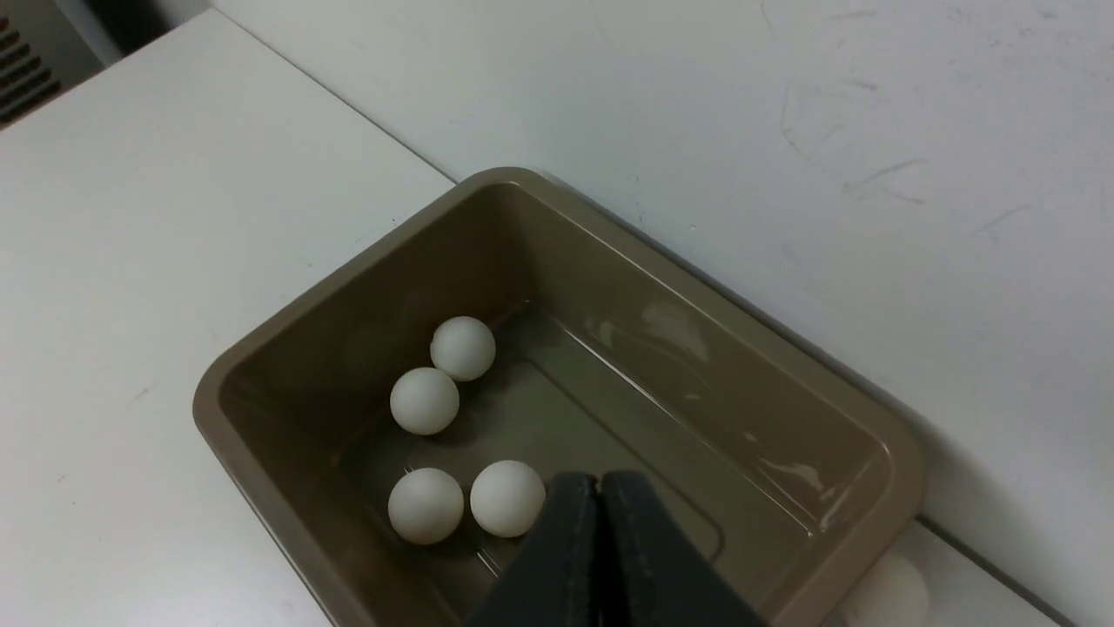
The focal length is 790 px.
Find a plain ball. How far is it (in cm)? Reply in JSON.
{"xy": [427, 497], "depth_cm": 41.9}
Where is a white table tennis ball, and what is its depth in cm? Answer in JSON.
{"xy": [462, 347], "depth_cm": 47.3}
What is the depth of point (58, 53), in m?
1.009
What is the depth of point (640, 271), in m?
0.409
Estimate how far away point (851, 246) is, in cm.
30.9
